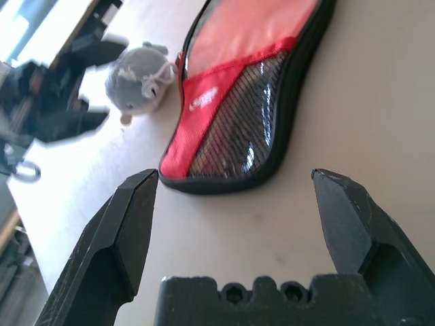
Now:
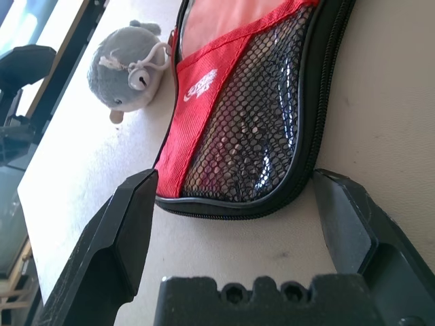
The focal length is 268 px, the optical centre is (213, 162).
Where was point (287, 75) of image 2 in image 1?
[268, 96]
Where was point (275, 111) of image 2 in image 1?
[259, 120]
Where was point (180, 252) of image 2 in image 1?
[181, 223]
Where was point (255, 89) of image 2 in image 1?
[246, 104]
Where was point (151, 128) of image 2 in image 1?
[156, 130]
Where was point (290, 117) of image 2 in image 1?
[268, 124]
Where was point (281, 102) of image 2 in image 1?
[263, 114]
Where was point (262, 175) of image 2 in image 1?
[248, 161]
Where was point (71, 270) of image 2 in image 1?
on the gripper
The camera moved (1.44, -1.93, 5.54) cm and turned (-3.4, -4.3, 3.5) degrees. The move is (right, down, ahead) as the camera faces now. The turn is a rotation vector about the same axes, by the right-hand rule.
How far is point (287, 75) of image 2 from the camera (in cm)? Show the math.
Same point in image 1: (268, 96)
Lens distortion: small
With the camera's turn undone = (268, 96) rotated by (3.4, 4.3, -3.5) degrees = (286, 73)
Parallax in y = 73 - 75 = -2 px, too small to triangulate
Depth ≈ 13.6 cm
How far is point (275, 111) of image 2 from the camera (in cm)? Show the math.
Same point in image 1: (259, 120)
Lens distortion: small
With the camera's turn undone = (259, 120) rotated by (3.4, 4.3, -3.5) degrees = (277, 99)
Parallax in y = 99 - 111 = -12 px
Pixels from centre = 99 - 162 = -63 px
Depth = (focal length × move down - pixels from centre × move ahead) / parallax = (268 × (-1.93) - (-63) × 5.54) / (-12) = (-517.24 - (-349.02)) / (-12) = -168.22 / (-12) = 14.0 cm
